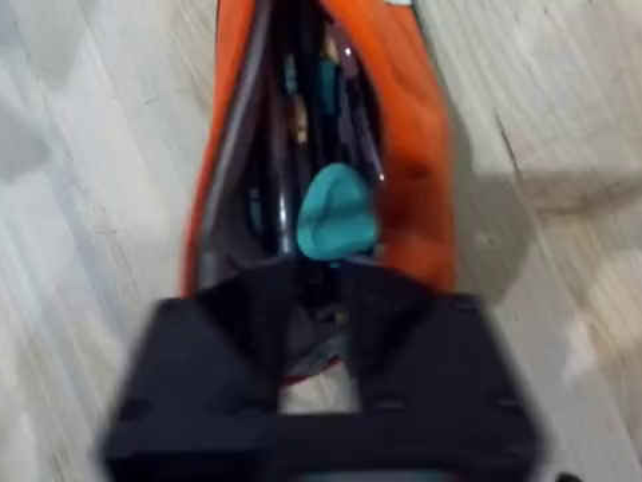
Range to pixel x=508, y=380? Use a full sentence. The depth of pixel x=508, y=380 is 11.4cm.
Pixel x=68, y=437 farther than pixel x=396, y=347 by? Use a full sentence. Pixel x=68, y=437 is more remote from the camera than pixel x=396, y=347 by 19.5cm.
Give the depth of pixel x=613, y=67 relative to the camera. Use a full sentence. Pixel x=613, y=67 appears at a camera distance of 20.6cm.
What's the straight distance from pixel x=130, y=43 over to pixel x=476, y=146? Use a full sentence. The direct distance between pixel x=130, y=43 and pixel x=476, y=146 works out to 19.6cm.
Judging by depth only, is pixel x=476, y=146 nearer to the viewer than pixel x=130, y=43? Yes.
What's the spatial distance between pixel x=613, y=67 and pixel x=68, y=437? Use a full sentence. The straight-line distance between pixel x=613, y=67 and pixel x=68, y=437 is 37.3cm.
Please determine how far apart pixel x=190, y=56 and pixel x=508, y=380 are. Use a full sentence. The actual distance between pixel x=190, y=56 and pixel x=508, y=380 is close to 22.8cm.
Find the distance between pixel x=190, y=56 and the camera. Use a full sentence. Judging by eye, pixel x=190, y=56 is 26.2cm from the camera.
